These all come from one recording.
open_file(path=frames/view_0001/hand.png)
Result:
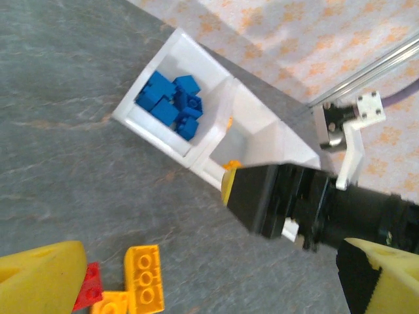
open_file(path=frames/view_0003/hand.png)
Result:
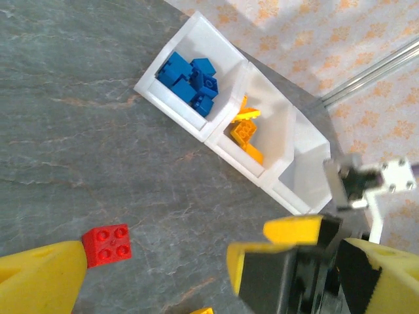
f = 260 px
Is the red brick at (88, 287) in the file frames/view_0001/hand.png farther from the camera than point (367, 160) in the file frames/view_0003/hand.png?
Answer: Nope.
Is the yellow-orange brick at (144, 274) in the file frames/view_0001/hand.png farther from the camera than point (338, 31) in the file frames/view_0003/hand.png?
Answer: Nope.
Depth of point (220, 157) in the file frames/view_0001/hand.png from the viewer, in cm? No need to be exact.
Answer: 44
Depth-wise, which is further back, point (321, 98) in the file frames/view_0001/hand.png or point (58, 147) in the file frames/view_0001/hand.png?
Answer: point (321, 98) in the file frames/view_0001/hand.png
